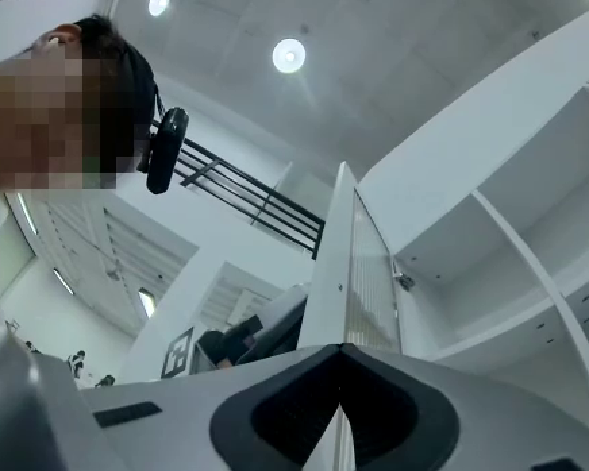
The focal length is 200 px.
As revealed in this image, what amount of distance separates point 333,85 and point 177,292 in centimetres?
436.1

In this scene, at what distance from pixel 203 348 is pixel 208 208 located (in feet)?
5.740

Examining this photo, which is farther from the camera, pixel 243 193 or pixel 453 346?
pixel 243 193

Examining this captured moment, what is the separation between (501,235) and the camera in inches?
14.67

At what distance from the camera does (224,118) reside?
3.453m

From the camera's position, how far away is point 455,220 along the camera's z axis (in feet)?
1.352

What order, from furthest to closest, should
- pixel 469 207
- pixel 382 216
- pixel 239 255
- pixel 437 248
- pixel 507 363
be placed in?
1. pixel 239 255
2. pixel 382 216
3. pixel 437 248
4. pixel 469 207
5. pixel 507 363

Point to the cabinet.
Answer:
(542,238)

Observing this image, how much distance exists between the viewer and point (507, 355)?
20.4 centimetres

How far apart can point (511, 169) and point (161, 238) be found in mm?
1994

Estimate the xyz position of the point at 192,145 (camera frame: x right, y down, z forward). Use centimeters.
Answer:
(-130.8, -112.4, 244.0)

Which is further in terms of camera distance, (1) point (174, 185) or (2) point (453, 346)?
(1) point (174, 185)

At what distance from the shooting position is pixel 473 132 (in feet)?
2.506

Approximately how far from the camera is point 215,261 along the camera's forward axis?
1473 millimetres

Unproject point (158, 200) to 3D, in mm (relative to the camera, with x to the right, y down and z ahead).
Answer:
(-1120, -290, 1591)

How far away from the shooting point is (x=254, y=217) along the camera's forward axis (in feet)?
7.152

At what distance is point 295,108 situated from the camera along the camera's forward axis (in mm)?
4023

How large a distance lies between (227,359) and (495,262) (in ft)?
2.195
